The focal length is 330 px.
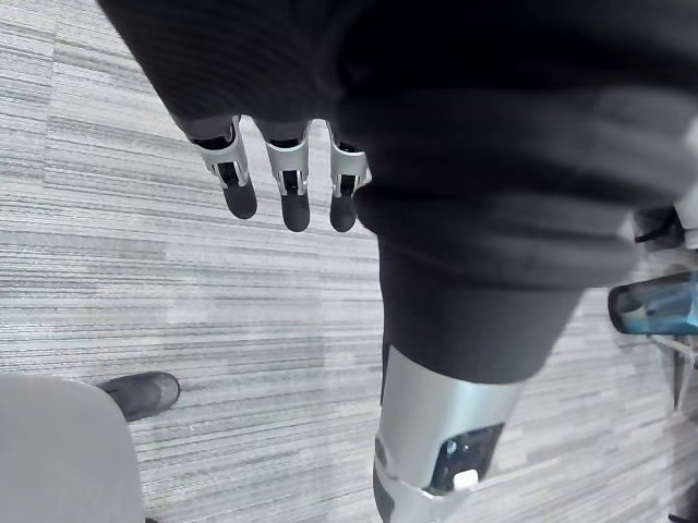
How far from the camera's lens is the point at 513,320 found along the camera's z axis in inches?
2.40

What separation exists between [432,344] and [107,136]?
648 mm

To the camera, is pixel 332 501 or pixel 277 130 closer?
pixel 277 130

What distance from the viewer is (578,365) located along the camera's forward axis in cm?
101.2

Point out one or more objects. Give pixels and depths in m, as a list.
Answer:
- carpet (165,274): 0.531 m

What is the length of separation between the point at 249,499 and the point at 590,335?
3.554 ft

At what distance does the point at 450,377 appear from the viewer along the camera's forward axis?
0.209ft

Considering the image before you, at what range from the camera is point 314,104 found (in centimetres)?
7.5

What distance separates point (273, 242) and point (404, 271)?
57.5cm

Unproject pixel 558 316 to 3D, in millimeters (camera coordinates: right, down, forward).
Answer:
(40, 9, 66)

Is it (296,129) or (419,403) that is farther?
(296,129)

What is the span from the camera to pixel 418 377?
66mm

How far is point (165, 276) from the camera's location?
53.1cm

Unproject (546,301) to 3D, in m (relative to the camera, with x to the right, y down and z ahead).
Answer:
(0.035, 0.006, 0.062)

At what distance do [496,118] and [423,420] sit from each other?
0.057 metres

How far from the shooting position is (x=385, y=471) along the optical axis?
0.267 ft

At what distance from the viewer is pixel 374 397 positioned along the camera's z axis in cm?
66.4
